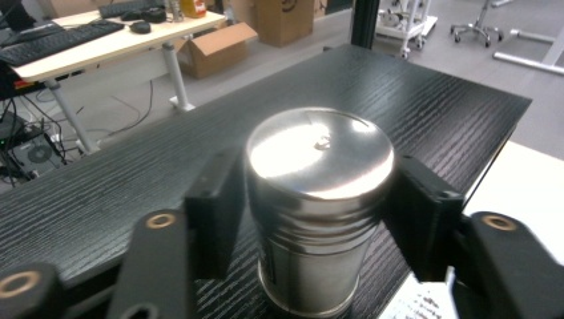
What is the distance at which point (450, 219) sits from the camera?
0.069m

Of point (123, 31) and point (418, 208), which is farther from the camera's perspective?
point (123, 31)

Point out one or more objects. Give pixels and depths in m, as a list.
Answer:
- shiny round steel canister (319,200): 0.057 m

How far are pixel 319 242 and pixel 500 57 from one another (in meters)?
3.105

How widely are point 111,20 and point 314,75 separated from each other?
1375 mm

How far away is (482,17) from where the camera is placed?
2.704 m

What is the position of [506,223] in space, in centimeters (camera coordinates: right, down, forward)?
(5.3, 1.5, 6.8)

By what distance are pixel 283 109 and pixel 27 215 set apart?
0.585 feet

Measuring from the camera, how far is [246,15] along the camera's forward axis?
2.624 metres

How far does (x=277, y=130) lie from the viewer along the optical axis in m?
0.074

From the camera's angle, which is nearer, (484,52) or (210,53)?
(210,53)

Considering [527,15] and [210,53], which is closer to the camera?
[210,53]

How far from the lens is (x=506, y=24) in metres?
3.031

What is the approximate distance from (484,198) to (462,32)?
3034mm

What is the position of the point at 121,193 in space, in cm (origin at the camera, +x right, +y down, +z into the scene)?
(-9.6, 2.0, 17.1)

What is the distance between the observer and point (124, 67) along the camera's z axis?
1495 millimetres

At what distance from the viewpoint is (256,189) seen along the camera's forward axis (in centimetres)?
6.6

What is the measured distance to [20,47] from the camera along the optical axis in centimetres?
101.5
